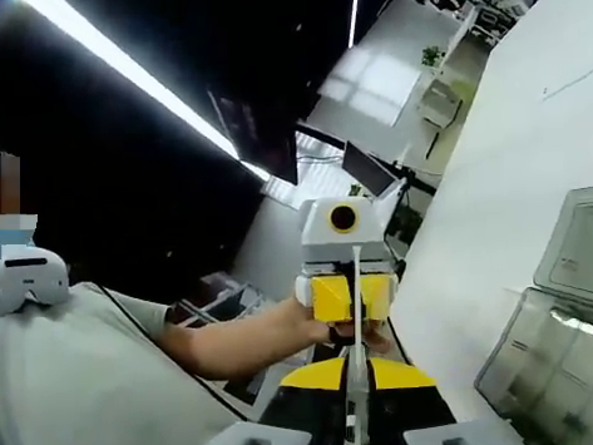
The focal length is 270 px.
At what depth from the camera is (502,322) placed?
23.5 centimetres

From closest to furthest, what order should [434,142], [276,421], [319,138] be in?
[276,421] < [319,138] < [434,142]

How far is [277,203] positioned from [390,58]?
3.43 metres

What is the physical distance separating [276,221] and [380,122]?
247.6cm

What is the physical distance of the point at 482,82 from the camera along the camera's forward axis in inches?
29.17

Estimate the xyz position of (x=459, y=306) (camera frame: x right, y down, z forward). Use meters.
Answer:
(0.262, 0.137, 0.355)

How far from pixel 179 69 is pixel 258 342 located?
8.382ft

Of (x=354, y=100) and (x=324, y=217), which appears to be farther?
(x=354, y=100)

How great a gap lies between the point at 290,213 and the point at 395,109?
102.17 inches

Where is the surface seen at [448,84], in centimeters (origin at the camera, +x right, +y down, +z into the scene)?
(216.6, -217.3, 312.6)

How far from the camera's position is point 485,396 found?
16.0 cm

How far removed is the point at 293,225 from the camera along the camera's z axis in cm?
438.1

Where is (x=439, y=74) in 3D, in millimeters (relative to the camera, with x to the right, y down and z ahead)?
(2004, -2300, 3091)

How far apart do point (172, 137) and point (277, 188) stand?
90.52 inches

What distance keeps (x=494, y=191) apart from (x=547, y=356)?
14.03 inches

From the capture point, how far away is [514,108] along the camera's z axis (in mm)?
415

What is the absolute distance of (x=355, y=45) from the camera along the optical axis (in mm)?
4150

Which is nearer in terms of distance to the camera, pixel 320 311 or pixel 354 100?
pixel 320 311

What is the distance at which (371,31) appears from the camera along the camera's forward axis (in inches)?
159.25

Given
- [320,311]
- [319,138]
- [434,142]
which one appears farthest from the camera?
[434,142]

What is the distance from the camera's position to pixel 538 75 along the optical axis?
0.33 metres

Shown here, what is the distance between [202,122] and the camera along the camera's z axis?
2001 mm

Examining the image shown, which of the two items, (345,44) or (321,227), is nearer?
(321,227)
